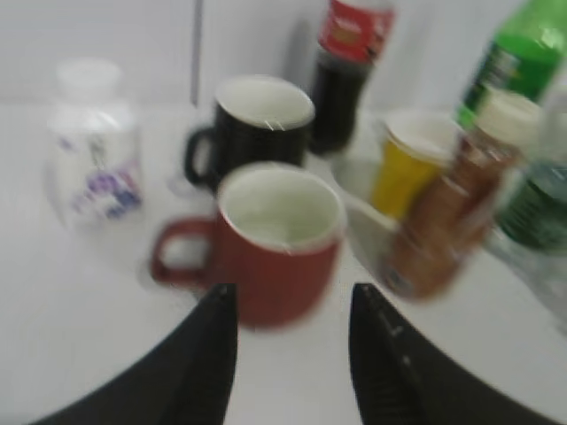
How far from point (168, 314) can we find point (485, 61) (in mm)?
311

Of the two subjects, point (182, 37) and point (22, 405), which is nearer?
point (22, 405)

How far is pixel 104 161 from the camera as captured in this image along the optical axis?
0.939 feet

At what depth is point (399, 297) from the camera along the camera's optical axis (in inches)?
12.62

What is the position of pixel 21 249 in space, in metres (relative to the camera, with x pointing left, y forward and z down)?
(0.179, 0.301, 0.035)

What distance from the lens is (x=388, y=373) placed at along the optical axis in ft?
0.276

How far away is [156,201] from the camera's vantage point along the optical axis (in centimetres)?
35.8

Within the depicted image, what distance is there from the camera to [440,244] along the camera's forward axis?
27.8 centimetres

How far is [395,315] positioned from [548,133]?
473 mm

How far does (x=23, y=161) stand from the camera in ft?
1.211

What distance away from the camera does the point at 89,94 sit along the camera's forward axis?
0.264 m

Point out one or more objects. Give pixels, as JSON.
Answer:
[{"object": "red cup", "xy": [279, 240]}]

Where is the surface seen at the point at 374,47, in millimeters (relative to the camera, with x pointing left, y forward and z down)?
(-79, 382, -131)

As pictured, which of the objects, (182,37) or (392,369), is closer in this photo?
(392,369)

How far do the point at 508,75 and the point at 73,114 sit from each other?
31.5cm

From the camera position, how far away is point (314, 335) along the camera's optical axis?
0.286m

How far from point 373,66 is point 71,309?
31.1 cm

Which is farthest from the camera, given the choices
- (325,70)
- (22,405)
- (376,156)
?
(376,156)
